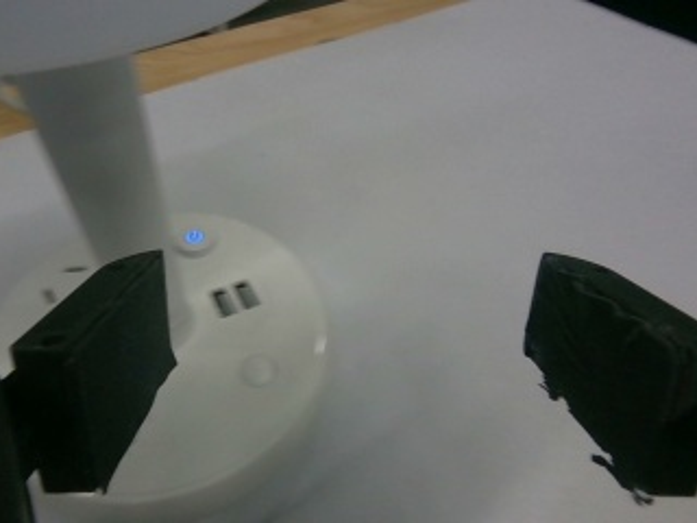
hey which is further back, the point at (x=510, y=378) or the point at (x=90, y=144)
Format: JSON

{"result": "point at (x=510, y=378)"}

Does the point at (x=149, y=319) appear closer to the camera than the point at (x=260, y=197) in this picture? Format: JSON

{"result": true}

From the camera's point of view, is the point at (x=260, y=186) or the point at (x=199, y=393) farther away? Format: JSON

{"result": "point at (x=260, y=186)"}

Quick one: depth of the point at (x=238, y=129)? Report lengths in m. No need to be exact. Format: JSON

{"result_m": 0.29}

